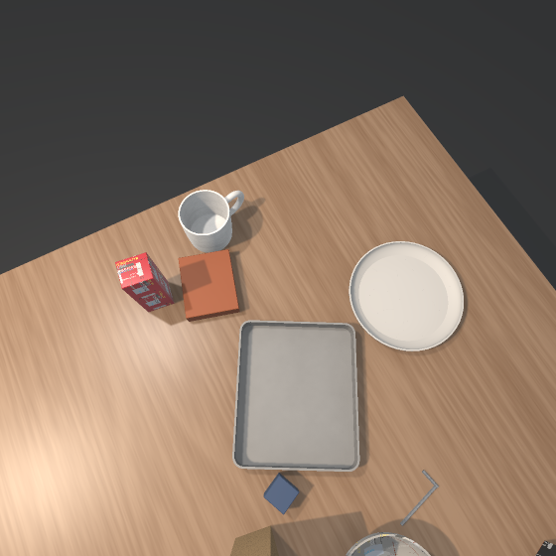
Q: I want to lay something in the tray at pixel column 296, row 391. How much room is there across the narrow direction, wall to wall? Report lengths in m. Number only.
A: 0.162
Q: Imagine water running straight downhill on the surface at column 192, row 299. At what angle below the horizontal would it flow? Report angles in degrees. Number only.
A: 0
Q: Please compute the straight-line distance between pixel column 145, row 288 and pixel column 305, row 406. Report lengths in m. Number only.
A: 0.274
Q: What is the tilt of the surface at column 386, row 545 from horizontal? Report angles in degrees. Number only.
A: 44
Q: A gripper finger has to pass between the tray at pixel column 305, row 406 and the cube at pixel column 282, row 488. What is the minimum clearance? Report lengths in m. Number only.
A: 0.005
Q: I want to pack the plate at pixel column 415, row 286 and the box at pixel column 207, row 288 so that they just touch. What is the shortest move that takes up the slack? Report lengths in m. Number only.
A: 0.166
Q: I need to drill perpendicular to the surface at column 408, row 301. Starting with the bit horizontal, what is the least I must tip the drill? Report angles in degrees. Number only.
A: 90
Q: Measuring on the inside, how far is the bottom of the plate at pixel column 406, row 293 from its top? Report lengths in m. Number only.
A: 0.015
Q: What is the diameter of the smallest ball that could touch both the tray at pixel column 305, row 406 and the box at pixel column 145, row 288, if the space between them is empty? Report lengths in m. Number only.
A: 0.112
